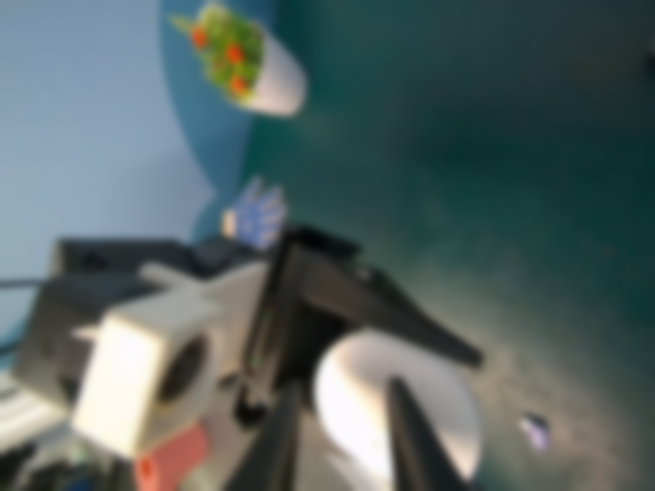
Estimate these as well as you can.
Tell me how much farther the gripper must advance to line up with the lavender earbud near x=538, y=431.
Approx. 11.1 cm.
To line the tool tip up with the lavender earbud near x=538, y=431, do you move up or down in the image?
Down, toward the lavender earbud near x=538, y=431.
